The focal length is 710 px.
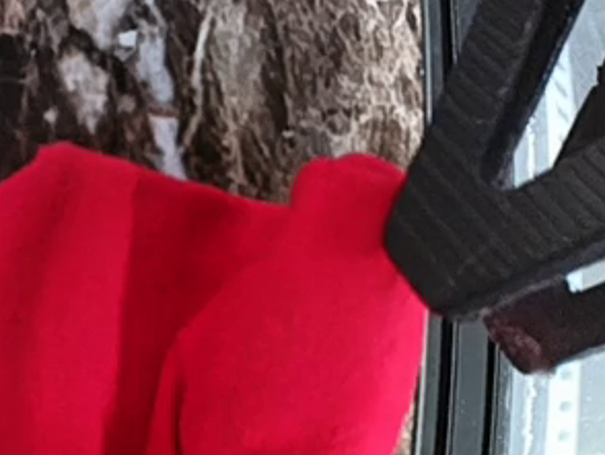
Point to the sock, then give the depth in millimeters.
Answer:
(122, 423), 86 millimeters

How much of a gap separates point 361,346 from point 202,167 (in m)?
0.040

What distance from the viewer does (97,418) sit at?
0.272ft

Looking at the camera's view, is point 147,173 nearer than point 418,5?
Yes

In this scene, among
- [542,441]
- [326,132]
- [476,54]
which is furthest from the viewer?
[542,441]

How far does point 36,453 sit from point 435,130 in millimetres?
61

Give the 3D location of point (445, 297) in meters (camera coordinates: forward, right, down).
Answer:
(0.081, 0.017, 0.008)

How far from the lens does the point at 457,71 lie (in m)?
0.083

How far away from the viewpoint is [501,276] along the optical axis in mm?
78

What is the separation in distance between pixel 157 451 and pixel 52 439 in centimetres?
1.4

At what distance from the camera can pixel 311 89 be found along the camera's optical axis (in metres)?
0.138

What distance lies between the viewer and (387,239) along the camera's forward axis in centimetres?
8.6

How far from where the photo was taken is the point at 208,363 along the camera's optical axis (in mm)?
88

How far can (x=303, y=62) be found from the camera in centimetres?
13.6

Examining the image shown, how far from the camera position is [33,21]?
0.088 m

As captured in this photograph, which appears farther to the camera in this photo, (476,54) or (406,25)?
(406,25)

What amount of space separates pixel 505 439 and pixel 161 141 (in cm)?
14.9

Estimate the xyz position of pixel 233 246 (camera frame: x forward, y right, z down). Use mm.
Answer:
(99, -10, 3)
